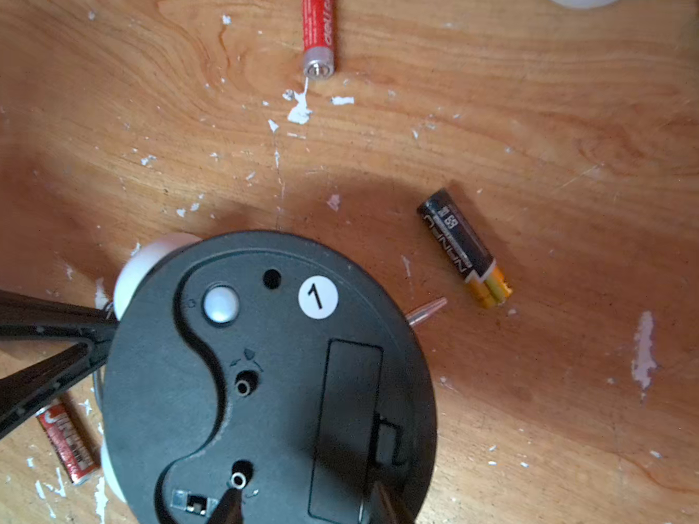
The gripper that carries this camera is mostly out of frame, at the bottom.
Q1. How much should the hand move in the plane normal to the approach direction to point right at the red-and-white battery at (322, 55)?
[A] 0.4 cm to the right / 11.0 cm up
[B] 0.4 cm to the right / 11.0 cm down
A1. [A] 0.4 cm to the right / 11.0 cm up

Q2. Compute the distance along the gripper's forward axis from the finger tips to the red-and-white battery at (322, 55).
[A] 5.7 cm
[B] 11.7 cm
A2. [B] 11.7 cm

